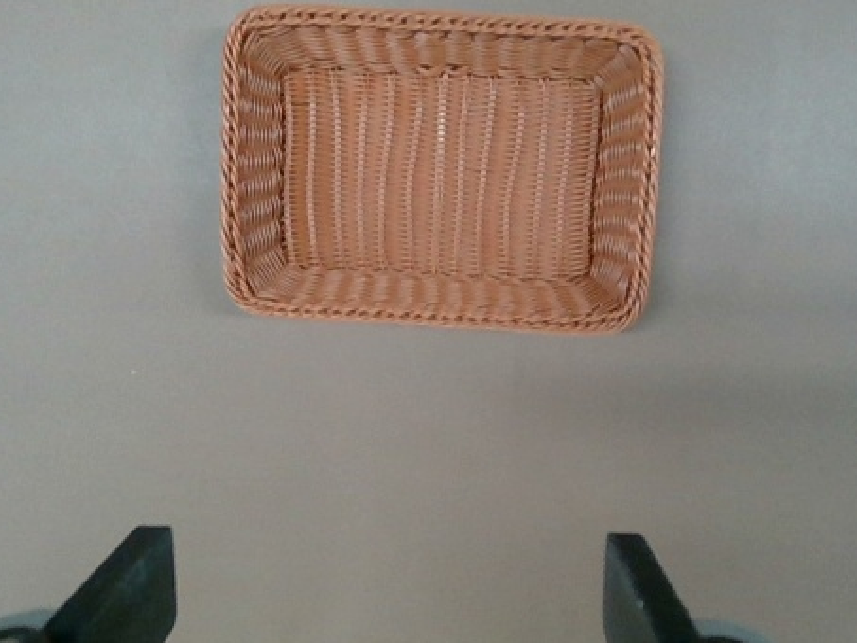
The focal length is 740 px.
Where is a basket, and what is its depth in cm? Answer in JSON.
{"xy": [434, 169], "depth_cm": 63.5}
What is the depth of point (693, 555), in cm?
67.9
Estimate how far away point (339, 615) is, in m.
0.694
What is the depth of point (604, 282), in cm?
62.5
